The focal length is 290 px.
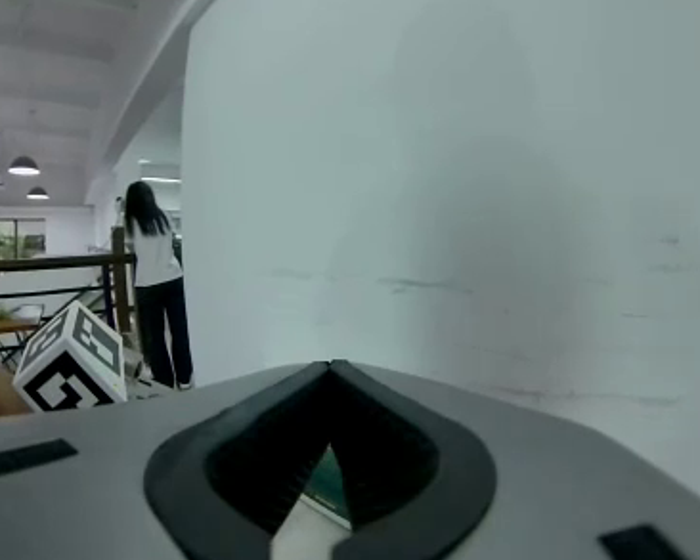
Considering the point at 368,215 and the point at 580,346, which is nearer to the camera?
the point at 580,346

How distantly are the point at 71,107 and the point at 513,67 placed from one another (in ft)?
18.515

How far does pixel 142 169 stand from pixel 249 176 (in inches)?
151.26

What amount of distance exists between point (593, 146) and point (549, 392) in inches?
13.21

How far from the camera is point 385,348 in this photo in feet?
1.752

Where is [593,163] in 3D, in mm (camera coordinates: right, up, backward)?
(313, 131, -286)

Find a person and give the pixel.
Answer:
(157, 270)

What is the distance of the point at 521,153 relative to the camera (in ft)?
1.113

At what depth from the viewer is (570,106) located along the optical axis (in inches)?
11.14

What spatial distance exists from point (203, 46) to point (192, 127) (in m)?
0.355

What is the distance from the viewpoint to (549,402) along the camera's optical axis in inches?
14.55

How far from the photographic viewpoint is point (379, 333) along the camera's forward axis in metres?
0.538

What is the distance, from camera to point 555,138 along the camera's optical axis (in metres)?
0.307

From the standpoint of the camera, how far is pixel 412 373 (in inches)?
19.92

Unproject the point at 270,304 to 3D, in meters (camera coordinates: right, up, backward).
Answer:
(-0.203, -0.068, -0.736)

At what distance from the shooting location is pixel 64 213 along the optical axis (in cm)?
349.3

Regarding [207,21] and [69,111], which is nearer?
[207,21]

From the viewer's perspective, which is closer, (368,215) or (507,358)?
(507,358)
